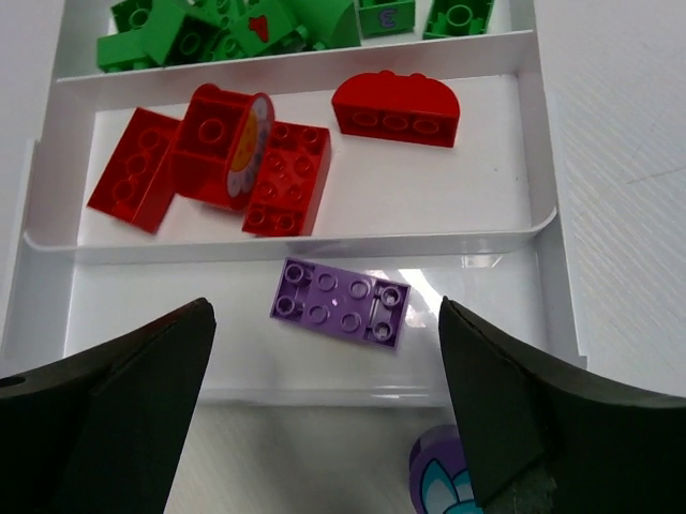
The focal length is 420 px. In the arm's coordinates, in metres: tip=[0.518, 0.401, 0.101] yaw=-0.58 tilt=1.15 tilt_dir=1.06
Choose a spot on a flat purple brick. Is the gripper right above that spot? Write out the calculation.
Flat purple brick: pixel (340, 302)
Spot straight below the gripper: (343, 326)
Error right in the image ≈ -0.002 m
Error up in the image ≈ 0.011 m
Image right, in the arm's axes = (cos(yaw), sin(yaw)) = (cos(-0.58), sin(-0.58)) = (0.836, -0.548)
Image up, in the arm's axes = (-sin(yaw), cos(yaw)) = (0.548, 0.836)
Move = error right × image right + error up × image up = -0.002 × (0.836, -0.548) + 0.011 × (0.548, 0.836) = (0.004, 0.010) m
New position = tip + move = (0.518, 0.401) + (0.004, 0.010) = (0.522, 0.411) m
Length of the move = √(0.004² + 0.010²) = 0.011 m
Lined up (within 0.02 m)? 0.011 < 0.02, so yes
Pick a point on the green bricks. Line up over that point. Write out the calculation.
Green bricks: pixel (212, 30)
Spot straight below the gripper: (343, 326)
Error right in the image ≈ -0.076 m
Error up in the image ≈ 0.168 m
Image right, in the arm's axes = (cos(yaw), sin(yaw)) = (cos(-0.58), sin(-0.58)) = (0.836, -0.548)
Image up, in the arm's axes = (-sin(yaw), cos(yaw)) = (0.548, 0.836)
Move = error right × image right + error up × image up = -0.076 × (0.836, -0.548) + 0.168 × (0.548, 0.836) = (0.029, 0.182) m
New position = tip + move = (0.518, 0.401) + (0.029, 0.182) = (0.547, 0.583) m
Length of the move = √(0.029² + 0.182²) = 0.184 m
Already lined up (within 0.02 m)? 0.184 ≥ 0.02, so no
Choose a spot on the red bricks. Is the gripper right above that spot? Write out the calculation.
Red bricks: pixel (215, 162)
Spot straight below the gripper: (343, 326)
Error right in the image ≈ -0.059 m
Error up in the image ≈ 0.074 m
Image right, in the arm's axes = (cos(yaw), sin(yaw)) = (cos(-0.58), sin(-0.58)) = (0.836, -0.548)
Image up, in the arm's axes = (-sin(yaw), cos(yaw)) = (0.548, 0.836)
Move = error right × image right + error up × image up = -0.059 × (0.836, -0.548) + 0.074 × (0.548, 0.836) = (-0.009, 0.094) m
New position = tip + move = (0.518, 0.401) + (-0.009, 0.094) = (0.509, 0.495) m
Length of the move = √((-0.009)² + 0.094²) = 0.094 m
Lined up (within 0.02 m)? 0.094 ≥ 0.02, so no
